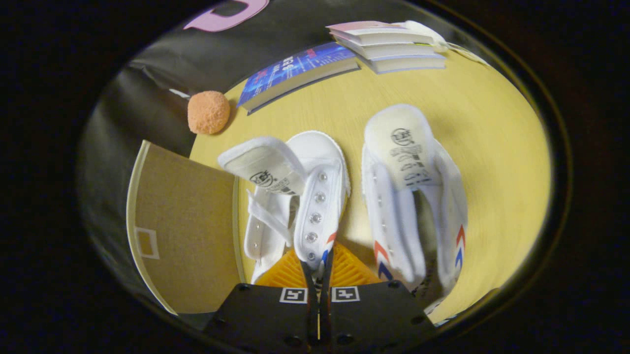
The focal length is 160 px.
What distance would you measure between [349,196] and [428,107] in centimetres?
17.3

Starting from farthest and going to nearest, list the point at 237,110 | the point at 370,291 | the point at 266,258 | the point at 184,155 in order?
the point at 184,155, the point at 237,110, the point at 266,258, the point at 370,291

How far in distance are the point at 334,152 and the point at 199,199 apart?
0.624 ft

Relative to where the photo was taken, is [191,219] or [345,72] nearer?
[191,219]

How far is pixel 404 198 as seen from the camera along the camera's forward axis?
94 millimetres

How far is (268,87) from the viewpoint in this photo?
9.74 inches

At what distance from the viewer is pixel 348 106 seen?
203 mm

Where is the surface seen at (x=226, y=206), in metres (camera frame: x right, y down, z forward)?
(-0.144, 0.041, 0.219)

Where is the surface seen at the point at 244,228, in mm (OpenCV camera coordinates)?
(-115, 80, 222)

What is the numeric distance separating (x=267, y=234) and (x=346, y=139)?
0.157 meters

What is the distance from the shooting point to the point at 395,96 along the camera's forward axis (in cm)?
17.8

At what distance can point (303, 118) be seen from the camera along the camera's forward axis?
23.1 centimetres

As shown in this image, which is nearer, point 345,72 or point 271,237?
point 271,237

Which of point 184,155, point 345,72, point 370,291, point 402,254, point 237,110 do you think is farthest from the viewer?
point 184,155

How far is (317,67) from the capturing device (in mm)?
216

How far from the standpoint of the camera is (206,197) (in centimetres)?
18.7

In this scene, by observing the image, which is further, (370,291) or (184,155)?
(184,155)

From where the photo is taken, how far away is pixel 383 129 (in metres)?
0.107

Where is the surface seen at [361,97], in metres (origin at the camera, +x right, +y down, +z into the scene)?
(0.062, -0.146, 0.200)

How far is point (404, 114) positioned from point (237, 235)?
27.4 centimetres

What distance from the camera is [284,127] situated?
24.3 cm

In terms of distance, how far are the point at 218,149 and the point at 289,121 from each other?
0.672 feet

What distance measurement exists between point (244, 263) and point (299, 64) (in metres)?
0.439
